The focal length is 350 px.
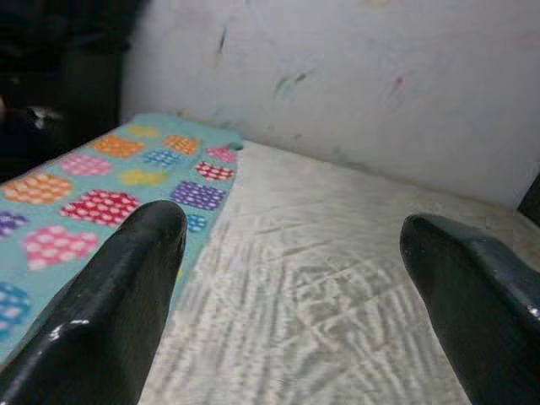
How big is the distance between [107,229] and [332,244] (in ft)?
1.709

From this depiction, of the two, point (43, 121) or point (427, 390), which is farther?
point (43, 121)

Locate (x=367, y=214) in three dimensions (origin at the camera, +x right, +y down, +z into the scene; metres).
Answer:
(0.294, 0.041, 1.082)

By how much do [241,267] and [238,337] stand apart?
0.179 m

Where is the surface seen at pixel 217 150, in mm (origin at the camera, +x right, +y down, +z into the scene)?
(-206, -184, 1235)

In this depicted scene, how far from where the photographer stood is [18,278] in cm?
54.5

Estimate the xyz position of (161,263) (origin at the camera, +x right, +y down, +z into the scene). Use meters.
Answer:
(-0.026, 0.015, 0.080)

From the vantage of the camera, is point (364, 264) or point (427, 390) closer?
point (427, 390)

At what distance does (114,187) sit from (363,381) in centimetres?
70.2

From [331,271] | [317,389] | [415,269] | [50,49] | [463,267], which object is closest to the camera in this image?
[463,267]

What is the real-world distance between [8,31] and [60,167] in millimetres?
503

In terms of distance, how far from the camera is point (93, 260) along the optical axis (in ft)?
0.226

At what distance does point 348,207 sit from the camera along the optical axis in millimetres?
1092

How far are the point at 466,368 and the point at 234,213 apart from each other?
83.2cm

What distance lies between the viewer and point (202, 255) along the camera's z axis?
2.314 feet

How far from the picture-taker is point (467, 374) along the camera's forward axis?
7.2 centimetres

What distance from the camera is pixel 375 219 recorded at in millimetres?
1065

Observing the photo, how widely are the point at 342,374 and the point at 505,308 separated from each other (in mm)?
536

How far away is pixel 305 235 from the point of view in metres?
0.873

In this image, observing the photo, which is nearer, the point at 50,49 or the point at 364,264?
the point at 364,264

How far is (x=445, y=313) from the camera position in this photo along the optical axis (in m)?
0.080

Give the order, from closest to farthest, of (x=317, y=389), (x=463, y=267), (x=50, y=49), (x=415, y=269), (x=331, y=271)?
(x=463, y=267)
(x=415, y=269)
(x=317, y=389)
(x=331, y=271)
(x=50, y=49)

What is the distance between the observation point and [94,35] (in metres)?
1.046
